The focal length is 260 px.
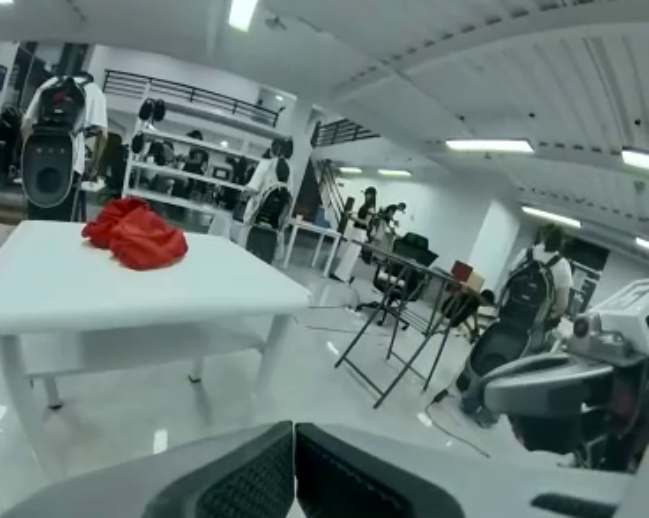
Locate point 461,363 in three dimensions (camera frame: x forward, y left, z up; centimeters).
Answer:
(274.0, -156.8, -113.8)

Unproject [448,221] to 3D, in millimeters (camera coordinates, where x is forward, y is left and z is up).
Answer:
(5540, -2638, 834)

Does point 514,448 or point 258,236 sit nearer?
point 514,448

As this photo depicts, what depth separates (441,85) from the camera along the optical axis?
279.6 cm

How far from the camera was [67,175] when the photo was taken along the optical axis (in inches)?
44.09

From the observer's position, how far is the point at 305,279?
12.560 ft

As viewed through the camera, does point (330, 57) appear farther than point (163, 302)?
Yes

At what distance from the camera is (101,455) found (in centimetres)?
61.4

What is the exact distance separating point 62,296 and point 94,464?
803mm

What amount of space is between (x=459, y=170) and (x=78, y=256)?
6168mm

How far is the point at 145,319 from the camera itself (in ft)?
1.388

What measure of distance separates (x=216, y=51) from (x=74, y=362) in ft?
14.483

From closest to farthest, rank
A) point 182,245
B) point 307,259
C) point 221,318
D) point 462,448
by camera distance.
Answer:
1. point 221,318
2. point 182,245
3. point 462,448
4. point 307,259

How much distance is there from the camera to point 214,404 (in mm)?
1110

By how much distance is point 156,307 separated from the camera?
0.436m

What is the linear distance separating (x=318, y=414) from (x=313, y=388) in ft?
0.734

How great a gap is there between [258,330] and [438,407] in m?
1.680

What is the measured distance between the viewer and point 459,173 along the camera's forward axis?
5.413 metres

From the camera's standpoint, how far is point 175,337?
2.120ft

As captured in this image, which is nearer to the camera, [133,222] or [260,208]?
[133,222]

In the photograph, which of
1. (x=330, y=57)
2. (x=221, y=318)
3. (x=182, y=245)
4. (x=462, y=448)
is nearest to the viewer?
(x=221, y=318)

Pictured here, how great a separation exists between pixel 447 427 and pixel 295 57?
14.328 ft

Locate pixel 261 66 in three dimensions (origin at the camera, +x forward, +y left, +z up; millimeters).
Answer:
(3549, 850, 2938)
